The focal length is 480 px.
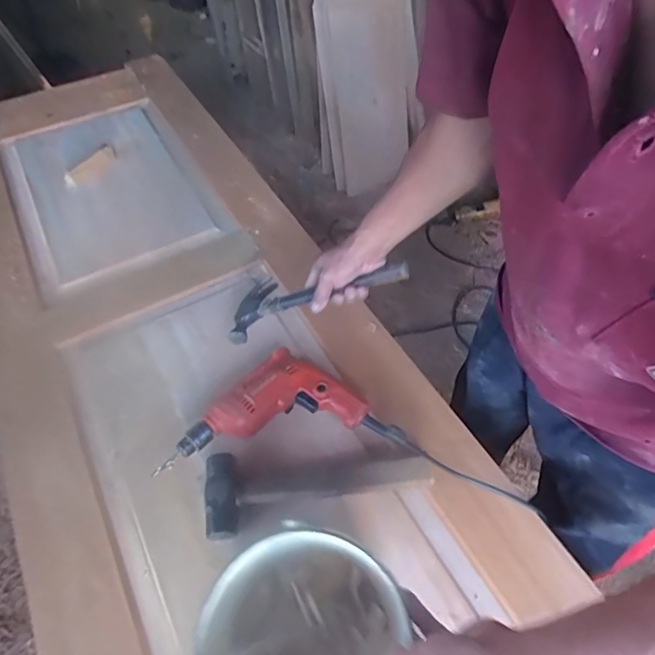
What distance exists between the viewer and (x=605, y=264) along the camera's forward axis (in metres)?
0.29

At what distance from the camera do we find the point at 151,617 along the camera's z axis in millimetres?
606

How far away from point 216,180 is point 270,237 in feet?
0.87

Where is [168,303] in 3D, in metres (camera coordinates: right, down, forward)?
(-0.299, -0.045, 0.892)

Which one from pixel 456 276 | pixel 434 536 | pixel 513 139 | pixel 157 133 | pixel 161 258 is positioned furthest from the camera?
pixel 456 276

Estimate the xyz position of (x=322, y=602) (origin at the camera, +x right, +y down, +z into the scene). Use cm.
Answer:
(-0.5, 31.5, 54.4)

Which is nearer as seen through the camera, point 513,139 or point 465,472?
point 513,139

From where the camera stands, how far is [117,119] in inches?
46.25

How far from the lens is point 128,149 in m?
1.14

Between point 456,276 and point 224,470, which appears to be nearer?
point 224,470

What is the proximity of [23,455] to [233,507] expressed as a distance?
34.2cm

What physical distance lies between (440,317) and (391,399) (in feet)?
2.68

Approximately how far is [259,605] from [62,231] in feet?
2.55

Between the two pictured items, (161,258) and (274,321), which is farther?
(161,258)

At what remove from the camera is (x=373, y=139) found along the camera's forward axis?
1.78m

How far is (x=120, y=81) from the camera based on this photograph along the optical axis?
1278mm

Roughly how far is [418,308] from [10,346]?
3.702 feet

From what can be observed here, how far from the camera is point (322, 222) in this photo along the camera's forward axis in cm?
179.4

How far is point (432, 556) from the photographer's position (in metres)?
0.62

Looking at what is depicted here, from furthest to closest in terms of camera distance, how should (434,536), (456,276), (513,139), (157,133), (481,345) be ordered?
1. (456,276)
2. (157,133)
3. (481,345)
4. (434,536)
5. (513,139)

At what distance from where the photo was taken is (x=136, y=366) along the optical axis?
2.646 feet

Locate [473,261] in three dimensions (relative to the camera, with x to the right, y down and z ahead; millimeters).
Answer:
(521, -235, 1699)

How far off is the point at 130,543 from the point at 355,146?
5.073 feet
